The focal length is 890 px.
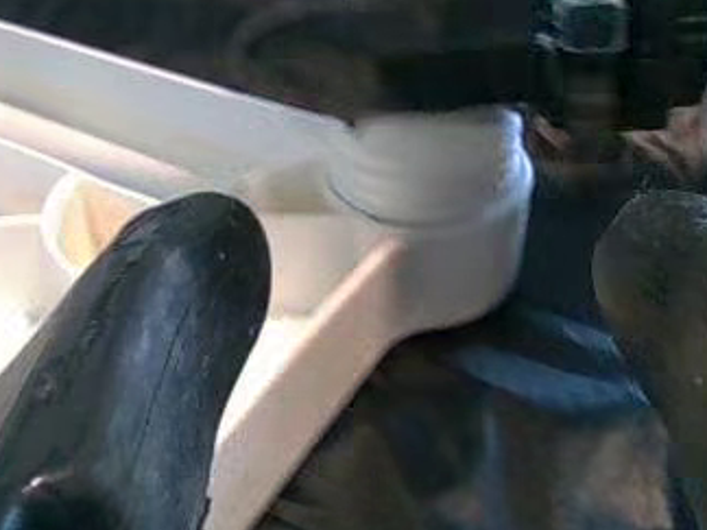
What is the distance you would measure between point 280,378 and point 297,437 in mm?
19

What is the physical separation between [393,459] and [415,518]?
15 millimetres

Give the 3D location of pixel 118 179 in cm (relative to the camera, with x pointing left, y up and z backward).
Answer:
(6.8, 2.5, -26.0)

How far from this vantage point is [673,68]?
17.5 centimetres

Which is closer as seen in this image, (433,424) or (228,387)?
(228,387)

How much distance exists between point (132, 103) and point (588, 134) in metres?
0.141

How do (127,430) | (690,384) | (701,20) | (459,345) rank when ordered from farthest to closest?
(459,345) > (701,20) > (690,384) > (127,430)

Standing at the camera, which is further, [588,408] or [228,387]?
[588,408]

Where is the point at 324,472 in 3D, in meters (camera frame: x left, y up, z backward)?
(0.006, -0.044, -0.196)

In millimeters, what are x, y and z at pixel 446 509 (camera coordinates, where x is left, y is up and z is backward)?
(-19, -49, -187)

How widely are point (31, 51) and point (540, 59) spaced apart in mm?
175

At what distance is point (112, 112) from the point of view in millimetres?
269

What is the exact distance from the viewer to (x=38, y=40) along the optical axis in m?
0.276

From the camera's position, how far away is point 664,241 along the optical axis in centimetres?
9.1

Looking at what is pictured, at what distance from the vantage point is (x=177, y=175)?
0.853 feet

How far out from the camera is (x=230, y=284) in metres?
0.090

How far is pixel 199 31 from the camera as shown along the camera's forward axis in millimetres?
324

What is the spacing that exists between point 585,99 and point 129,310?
129 mm

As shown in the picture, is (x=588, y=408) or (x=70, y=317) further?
(x=588, y=408)

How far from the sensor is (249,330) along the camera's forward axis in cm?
9.9

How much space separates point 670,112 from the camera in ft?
0.604

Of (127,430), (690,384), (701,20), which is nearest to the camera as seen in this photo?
(127,430)
